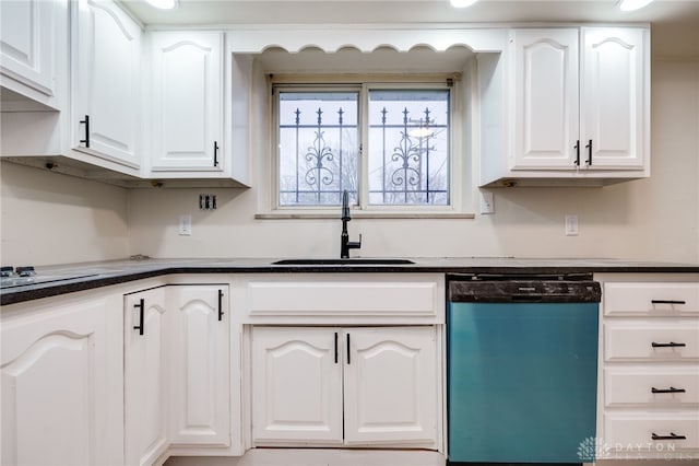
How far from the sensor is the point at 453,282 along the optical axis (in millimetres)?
1474

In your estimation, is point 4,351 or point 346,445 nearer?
point 4,351

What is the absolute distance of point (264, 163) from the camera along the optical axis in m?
2.21

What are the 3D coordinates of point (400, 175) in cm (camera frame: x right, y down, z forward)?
(33, -37, 227)

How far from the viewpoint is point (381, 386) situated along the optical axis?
4.93ft

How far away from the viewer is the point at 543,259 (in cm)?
195

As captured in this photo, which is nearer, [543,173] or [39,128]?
[39,128]

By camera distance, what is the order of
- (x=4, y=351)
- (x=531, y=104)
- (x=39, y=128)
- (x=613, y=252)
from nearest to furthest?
(x=4, y=351) → (x=39, y=128) → (x=531, y=104) → (x=613, y=252)

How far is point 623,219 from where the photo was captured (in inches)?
82.7

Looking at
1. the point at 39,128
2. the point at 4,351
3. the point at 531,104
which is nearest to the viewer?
the point at 4,351

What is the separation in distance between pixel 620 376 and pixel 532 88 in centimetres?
140

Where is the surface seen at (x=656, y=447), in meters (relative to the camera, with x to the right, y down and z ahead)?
(1.32, 0.92, 1.49)

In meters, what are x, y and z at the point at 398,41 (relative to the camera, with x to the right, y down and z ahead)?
(0.25, -0.99, 1.79)

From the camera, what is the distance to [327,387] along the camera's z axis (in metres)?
1.50

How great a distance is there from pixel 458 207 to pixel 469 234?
207 millimetres

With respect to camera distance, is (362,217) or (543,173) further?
(362,217)

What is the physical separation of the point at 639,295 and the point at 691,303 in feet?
0.73

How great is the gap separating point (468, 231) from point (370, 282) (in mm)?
901

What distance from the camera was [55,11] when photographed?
4.11 feet

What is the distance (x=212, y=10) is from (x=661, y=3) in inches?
84.2

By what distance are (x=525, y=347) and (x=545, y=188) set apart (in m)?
1.08

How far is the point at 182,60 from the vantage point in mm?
1783

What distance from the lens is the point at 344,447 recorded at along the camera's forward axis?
1.53m
